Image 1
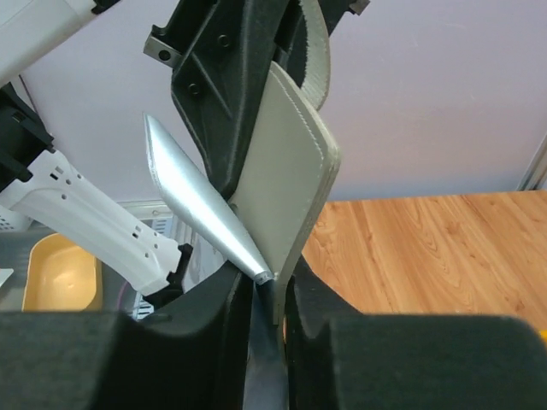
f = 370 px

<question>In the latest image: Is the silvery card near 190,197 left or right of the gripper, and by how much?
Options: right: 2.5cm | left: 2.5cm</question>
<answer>left: 2.5cm</answer>
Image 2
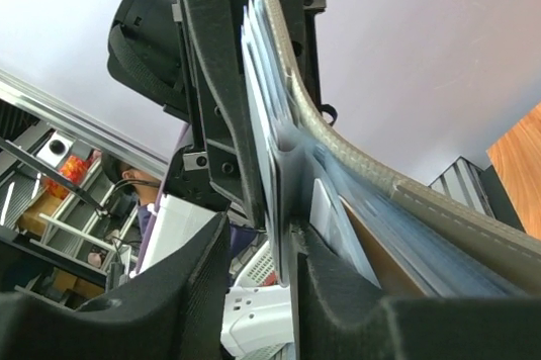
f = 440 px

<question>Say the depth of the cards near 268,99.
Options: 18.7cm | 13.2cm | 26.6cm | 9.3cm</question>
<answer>13.2cm</answer>
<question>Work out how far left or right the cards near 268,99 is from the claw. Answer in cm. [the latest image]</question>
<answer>Right: 0.3cm.</answer>
